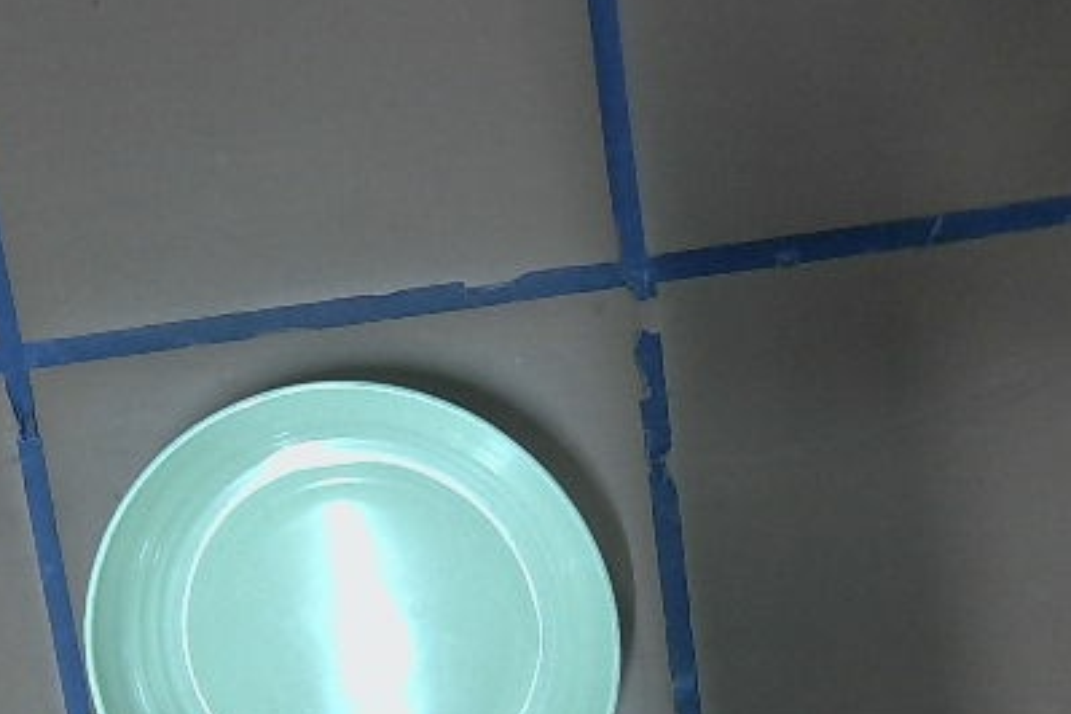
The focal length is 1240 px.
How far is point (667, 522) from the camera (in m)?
0.469
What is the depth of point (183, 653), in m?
0.492
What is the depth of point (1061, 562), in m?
0.458
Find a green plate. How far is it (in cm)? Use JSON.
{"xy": [352, 616], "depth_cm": 48.4}
